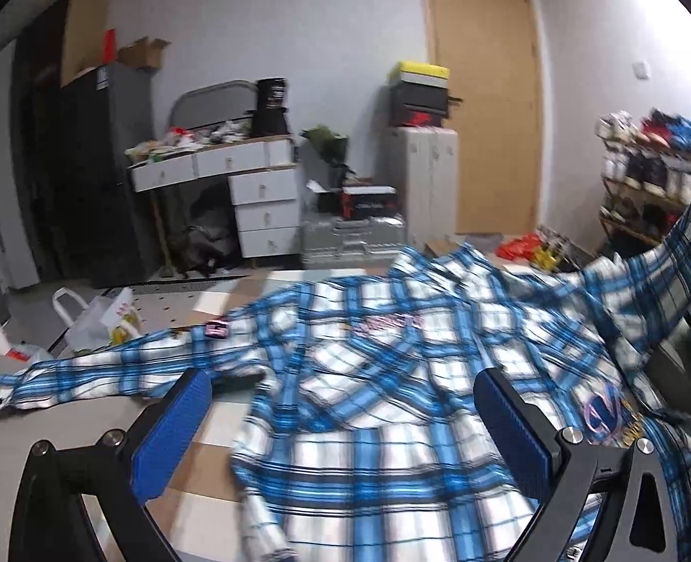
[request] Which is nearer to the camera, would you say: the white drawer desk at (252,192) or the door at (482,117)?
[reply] The white drawer desk is in front.
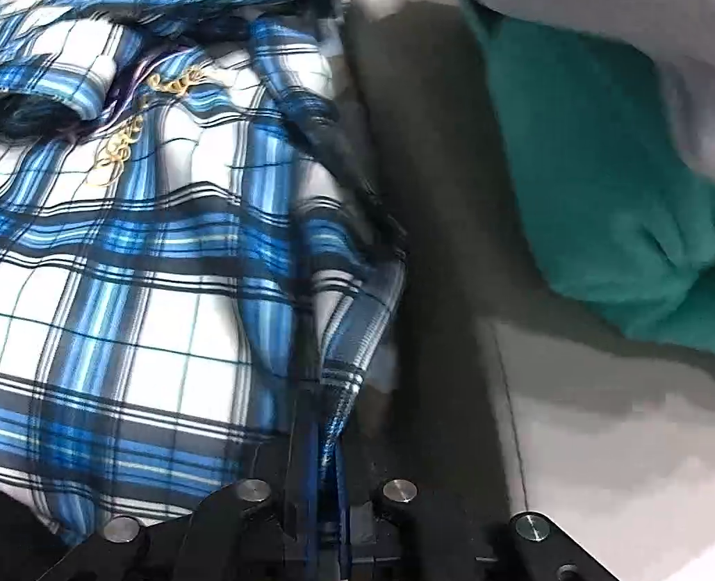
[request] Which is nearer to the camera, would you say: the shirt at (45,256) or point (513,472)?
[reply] Point (513,472) is in front.
